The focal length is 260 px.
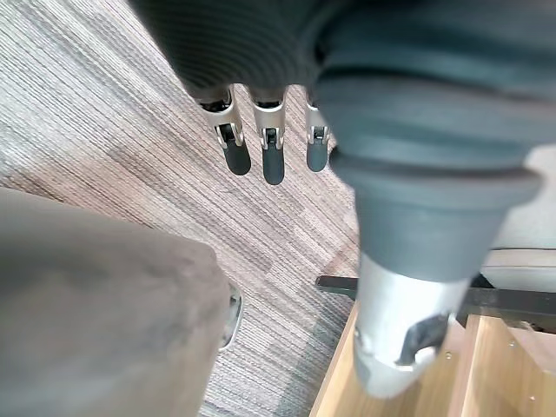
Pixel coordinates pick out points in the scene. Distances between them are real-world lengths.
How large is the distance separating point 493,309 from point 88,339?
335 mm

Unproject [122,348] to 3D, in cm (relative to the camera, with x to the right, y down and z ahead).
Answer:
(-5.0, 4.1, 8.0)

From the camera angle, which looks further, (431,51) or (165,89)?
(165,89)

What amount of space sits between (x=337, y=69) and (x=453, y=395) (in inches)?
13.38

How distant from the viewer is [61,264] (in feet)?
0.26

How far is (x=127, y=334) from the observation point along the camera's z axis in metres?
0.08

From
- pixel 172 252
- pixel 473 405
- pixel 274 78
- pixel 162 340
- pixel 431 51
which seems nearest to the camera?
pixel 431 51

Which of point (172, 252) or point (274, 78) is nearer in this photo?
point (274, 78)

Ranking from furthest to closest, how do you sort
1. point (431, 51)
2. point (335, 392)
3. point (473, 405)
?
point (335, 392)
point (473, 405)
point (431, 51)

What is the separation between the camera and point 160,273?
0.345 ft

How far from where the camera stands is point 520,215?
51.2cm

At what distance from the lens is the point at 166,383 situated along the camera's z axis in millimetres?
89

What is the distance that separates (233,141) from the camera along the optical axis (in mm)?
152

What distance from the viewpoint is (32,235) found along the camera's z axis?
0.08 meters

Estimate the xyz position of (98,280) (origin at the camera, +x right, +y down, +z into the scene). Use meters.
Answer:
(-0.061, 0.021, 0.086)

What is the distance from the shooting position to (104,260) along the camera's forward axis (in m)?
0.09

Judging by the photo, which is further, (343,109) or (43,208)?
(43,208)

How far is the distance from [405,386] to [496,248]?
64.4cm

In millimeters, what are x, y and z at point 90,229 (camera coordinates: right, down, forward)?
(-72, 5, 97)

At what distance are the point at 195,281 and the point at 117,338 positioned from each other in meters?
0.04

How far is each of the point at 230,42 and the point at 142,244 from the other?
0.09 metres

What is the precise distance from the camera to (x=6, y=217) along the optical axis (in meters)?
0.08

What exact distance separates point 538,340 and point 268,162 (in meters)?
0.31
